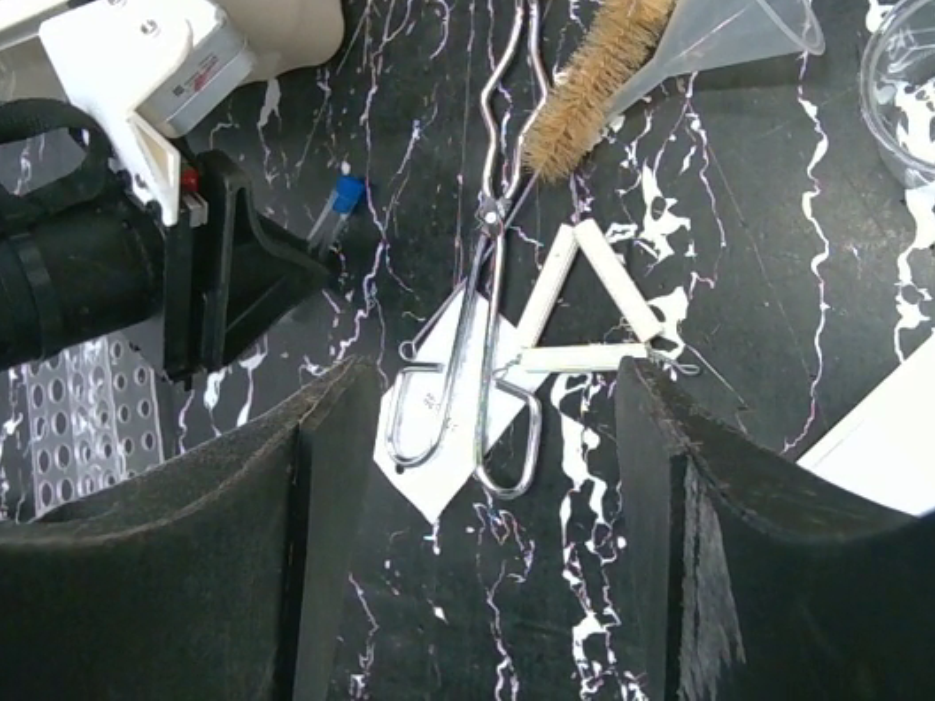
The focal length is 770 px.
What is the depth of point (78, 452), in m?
0.47
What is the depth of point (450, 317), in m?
0.35
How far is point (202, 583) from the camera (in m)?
0.07
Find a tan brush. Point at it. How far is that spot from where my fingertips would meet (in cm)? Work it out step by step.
Where the fingertips would meet: at (491, 375), depth ≈ 14.9 cm
Tan brush: at (638, 6), depth ≈ 29.5 cm
Forward = object depth - fingertip depth = 29.5 - 14.9 = 14.6 cm
Right of the fingertips ≈ 4.9 cm
Down from the fingertips ≈ -12.5 cm
Straight-line distance = √(forward² + right² + down²) = √(14.6² + 4.9² + (-12.5)²) = 19.8 cm
